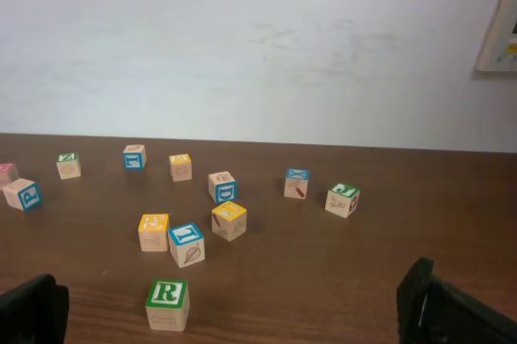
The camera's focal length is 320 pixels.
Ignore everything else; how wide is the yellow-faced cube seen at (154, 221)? Looks like 3.1 centimeters.
